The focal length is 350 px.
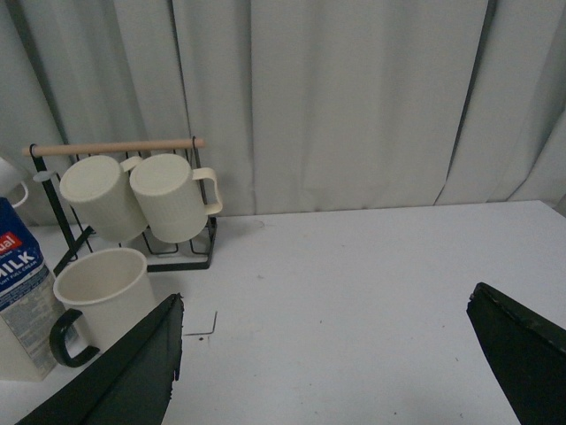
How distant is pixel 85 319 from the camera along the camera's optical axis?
35.5 cm

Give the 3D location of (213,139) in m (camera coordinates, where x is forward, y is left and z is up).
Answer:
(0.556, 0.110, 0.122)

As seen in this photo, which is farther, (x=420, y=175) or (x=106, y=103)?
(x=420, y=175)

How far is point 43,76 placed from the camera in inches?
19.72

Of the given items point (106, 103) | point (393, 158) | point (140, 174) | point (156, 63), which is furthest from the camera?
point (393, 158)

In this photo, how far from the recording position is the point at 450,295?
1.536 ft

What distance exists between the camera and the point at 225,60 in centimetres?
49.0

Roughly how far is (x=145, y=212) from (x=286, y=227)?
247mm

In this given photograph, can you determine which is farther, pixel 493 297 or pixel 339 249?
pixel 339 249

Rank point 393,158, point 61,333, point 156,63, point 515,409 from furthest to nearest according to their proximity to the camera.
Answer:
point 393,158 → point 156,63 → point 61,333 → point 515,409

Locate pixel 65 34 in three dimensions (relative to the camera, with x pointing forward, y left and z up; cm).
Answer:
(45.6, 28.4, 23.9)

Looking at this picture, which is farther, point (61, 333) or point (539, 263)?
point (539, 263)

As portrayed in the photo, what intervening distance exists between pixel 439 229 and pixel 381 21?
13.43 inches

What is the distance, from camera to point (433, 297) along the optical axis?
0.47 metres

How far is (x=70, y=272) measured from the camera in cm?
38.6

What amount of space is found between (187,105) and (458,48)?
0.39 meters

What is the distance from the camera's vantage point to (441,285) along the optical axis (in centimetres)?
48.5

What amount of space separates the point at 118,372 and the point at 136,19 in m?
0.49

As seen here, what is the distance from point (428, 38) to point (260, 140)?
278 mm

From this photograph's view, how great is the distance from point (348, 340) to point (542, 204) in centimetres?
51.6

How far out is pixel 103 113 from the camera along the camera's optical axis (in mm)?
513

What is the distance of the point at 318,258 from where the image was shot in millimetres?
540

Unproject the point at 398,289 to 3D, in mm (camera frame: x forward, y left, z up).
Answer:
(479, -157, -100)
